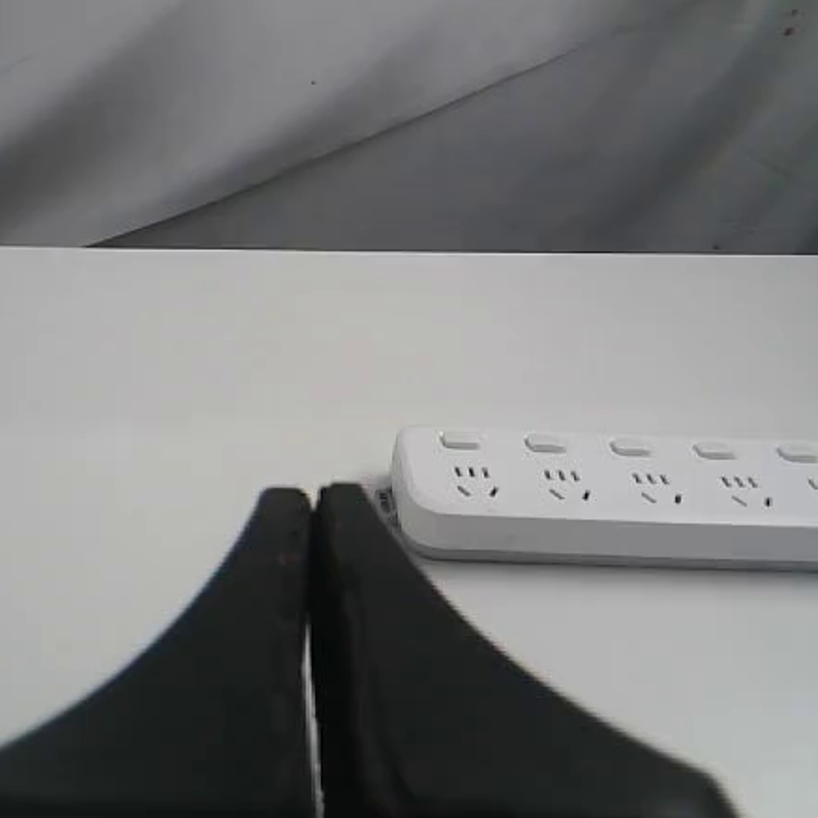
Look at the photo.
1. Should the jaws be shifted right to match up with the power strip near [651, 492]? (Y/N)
Y.
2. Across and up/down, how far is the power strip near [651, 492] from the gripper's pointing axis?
Shift 0.146m right and 0.129m down.
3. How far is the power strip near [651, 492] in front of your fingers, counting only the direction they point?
Close to 0.251m.
